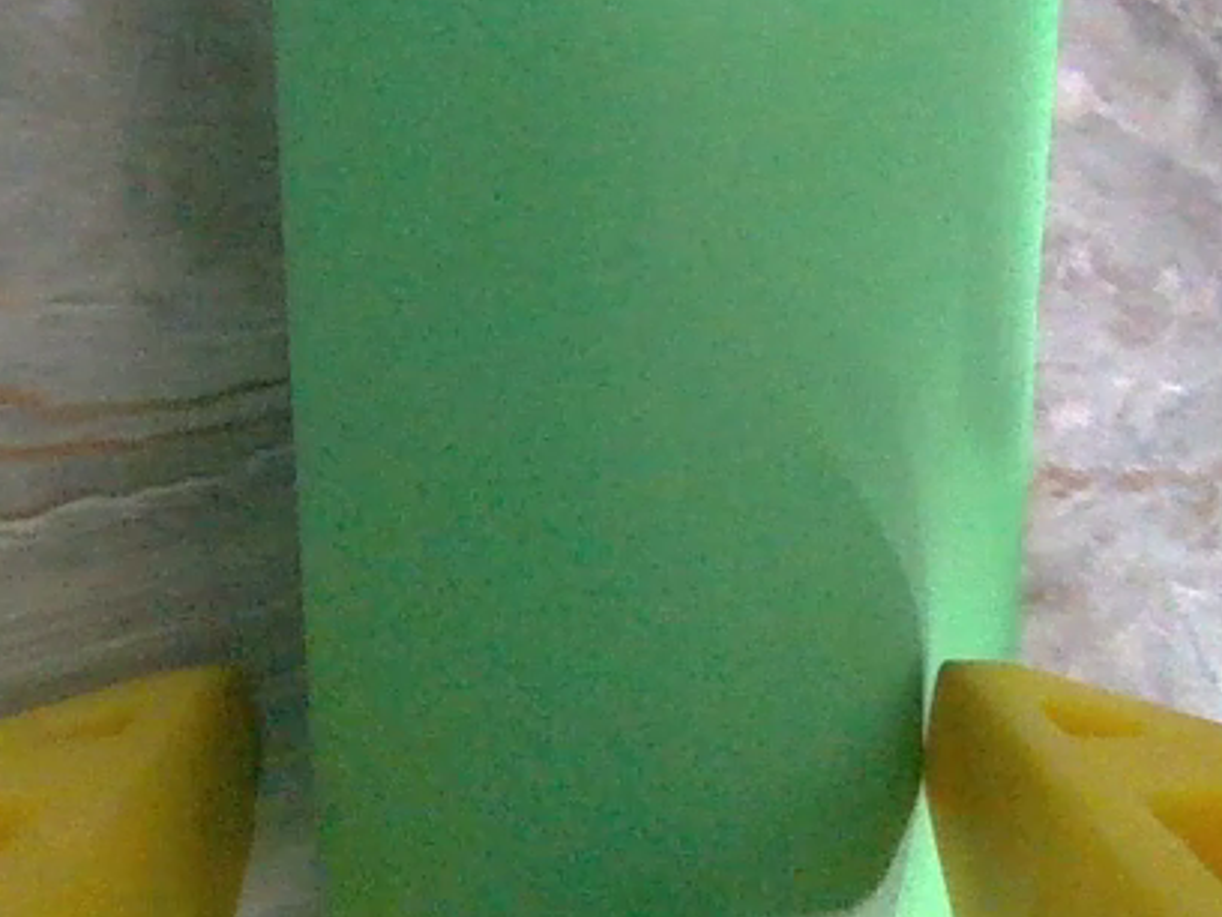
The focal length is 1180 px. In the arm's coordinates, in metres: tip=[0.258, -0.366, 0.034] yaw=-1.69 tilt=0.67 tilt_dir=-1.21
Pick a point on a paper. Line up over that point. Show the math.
Paper: pixel (645, 169)
Spot straight below the gripper: (585, 731)
Error right in the image ~ -0.003 m
Error up in the image ~ 0.045 m
Image right, in the arm's axes = (cos(yaw), sin(yaw)) = (cos(-1.69), sin(-1.69)) = (-0.119, -0.993)
Image up, in the arm's axes = (-sin(yaw), cos(yaw)) = (0.993, -0.119)
Move = error right * image right + error up * image up = -0.003 * (-0.119, -0.993) + 0.045 * (0.993, -0.119) = (0.045, -0.002) m
New position = tip + move = (0.258, -0.366) + (0.045, -0.002) = (0.303, -0.368) m
Distance to move = sqrt(0.045**2 + (-0.002)**2) = 0.045 m
Lined up before moving (within 0.02 m)? 0.045 >= 0.02, so no
